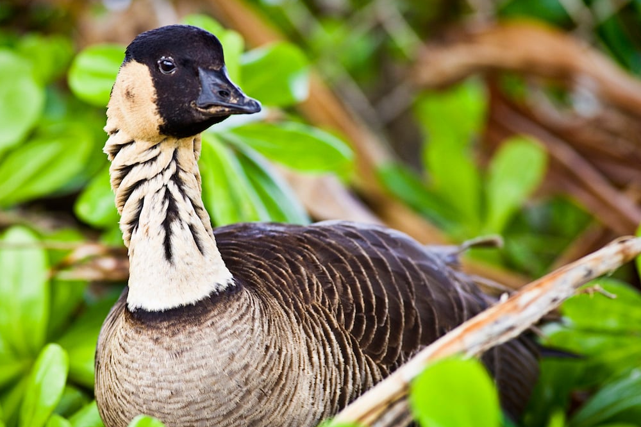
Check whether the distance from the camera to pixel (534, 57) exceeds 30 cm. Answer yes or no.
yes
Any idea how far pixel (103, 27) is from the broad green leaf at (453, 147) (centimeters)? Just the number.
28.4
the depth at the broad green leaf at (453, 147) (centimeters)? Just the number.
84.6
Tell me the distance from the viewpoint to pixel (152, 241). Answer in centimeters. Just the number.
48.1
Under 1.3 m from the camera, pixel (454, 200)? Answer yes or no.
yes
